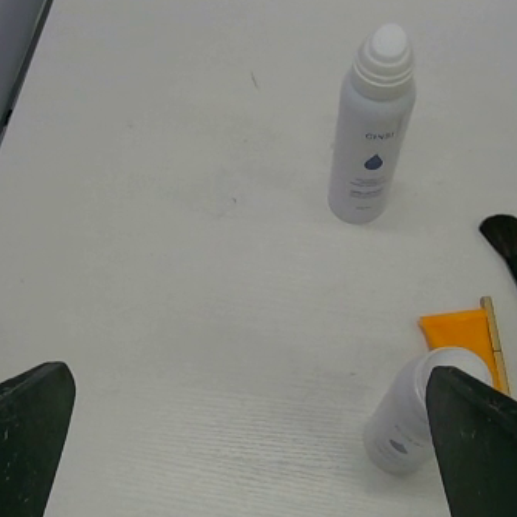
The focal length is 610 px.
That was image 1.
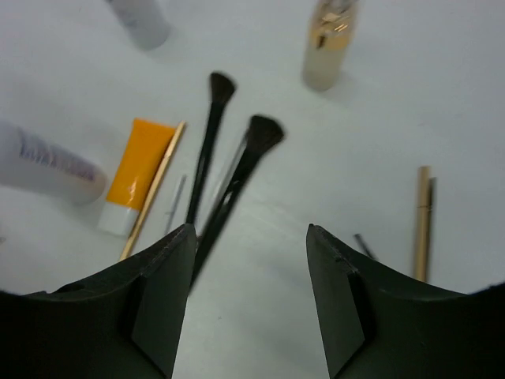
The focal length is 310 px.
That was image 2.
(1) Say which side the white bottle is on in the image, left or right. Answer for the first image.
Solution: right
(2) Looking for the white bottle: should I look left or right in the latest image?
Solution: left
